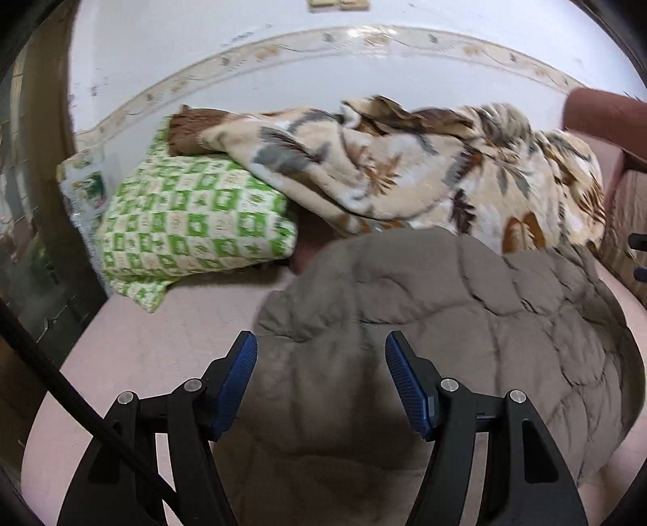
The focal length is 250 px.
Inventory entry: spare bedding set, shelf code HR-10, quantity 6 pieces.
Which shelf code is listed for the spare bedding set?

HR-10

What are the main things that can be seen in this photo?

A checked pillow, a leaf-patterned blanket, a quilted grey-brown item, a pale padded seat or bed, a white wall, a black cable and black gripper fingers.

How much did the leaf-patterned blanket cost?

The photo can't tell us what the blanket cost.

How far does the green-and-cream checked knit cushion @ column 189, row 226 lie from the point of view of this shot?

35.9 centimetres.

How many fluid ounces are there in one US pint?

16 fluid ounces

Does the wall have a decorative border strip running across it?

Yes, it does.

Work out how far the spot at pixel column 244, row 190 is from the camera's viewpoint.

35.3 centimetres.

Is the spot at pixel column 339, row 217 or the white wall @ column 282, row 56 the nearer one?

The spot at pixel column 339, row 217.

